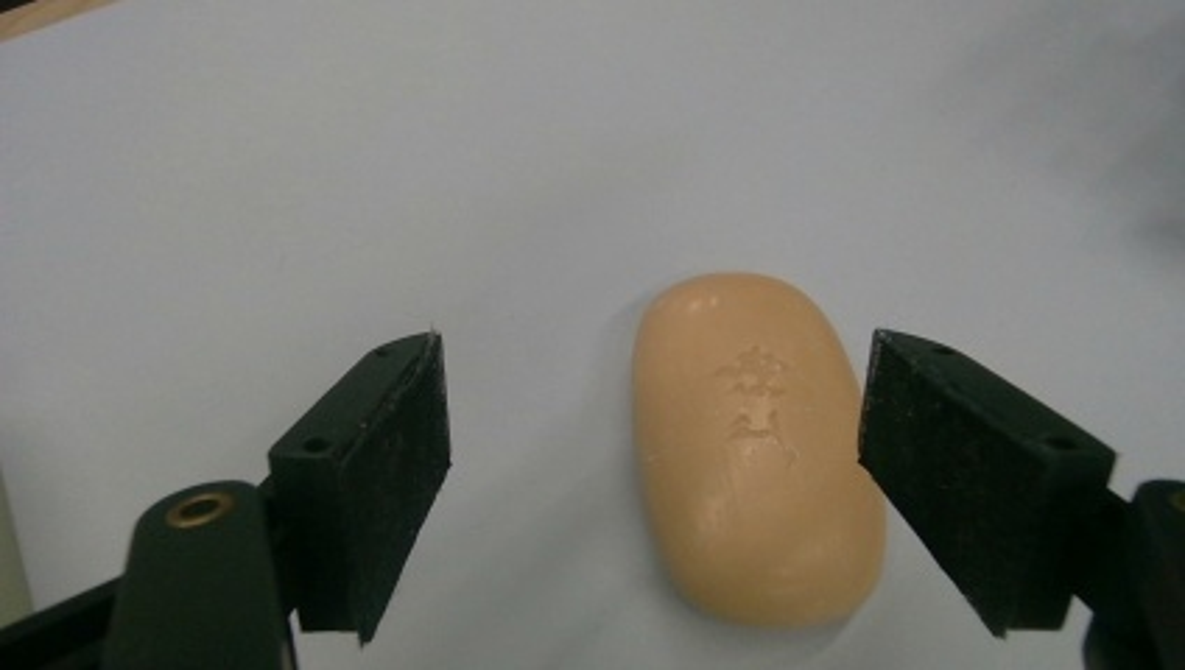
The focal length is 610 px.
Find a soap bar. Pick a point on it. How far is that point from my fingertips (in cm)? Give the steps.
Where the fingertips would meet: pixel (644, 375), depth ≈ 11.4 cm
Soap bar: pixel (755, 450), depth ≈ 13.5 cm
Ahead = object depth - fingertip depth = 13.5 - 11.4 = 2.1 cm
Right of the fingertips ≈ 2.7 cm
Down from the fingertips ≈ 1.8 cm
Total distance = √(ahead² + right² + down²) = √(2.1² + 2.7² + 1.8²) = 3.9 cm
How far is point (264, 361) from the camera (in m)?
0.18
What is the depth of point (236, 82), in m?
0.25
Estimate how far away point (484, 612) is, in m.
0.14
